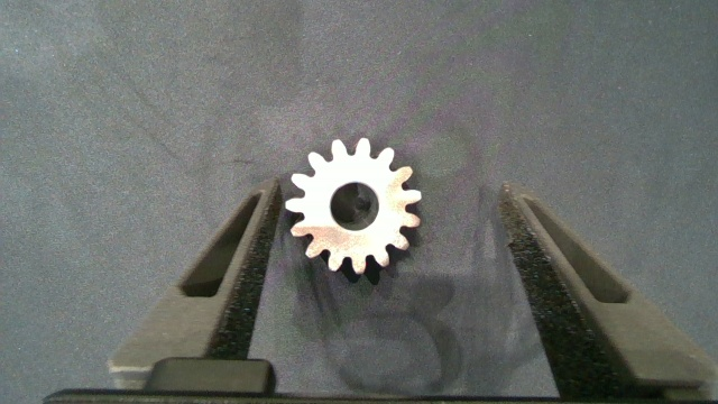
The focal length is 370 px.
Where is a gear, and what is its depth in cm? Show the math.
Pixel: (355, 236)
Opposite edges: (286, 205), (405, 205)
Span in pixels = 405 − 286 = 119 px
Actual span ≈ 3.6 cm
Distance = focal length × actual span ÷ span in pixels = 370 × 3.6 ÷ 119 = 11.2 cm
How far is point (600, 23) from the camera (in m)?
0.15
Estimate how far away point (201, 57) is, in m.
0.13
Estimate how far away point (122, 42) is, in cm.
12.7
